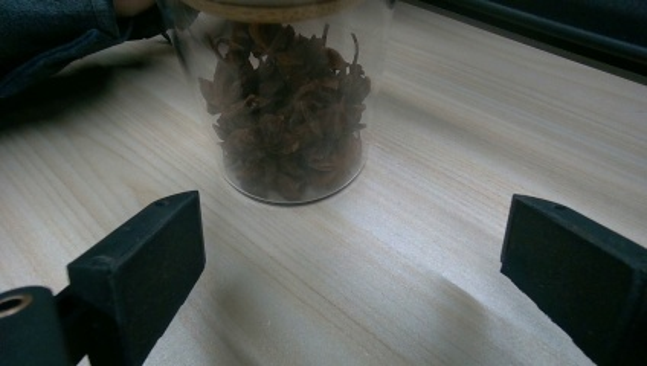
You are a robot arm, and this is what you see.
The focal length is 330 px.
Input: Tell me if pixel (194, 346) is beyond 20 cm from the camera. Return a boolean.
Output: False
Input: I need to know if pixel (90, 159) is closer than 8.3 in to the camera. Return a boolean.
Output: True
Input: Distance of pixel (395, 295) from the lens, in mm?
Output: About 107 mm from the camera.
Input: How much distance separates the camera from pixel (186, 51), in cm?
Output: Depth: 9.0 cm.
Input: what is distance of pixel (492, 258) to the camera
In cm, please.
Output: Approximately 11.5 cm.
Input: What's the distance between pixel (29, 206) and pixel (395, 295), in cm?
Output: About 13.8 cm.
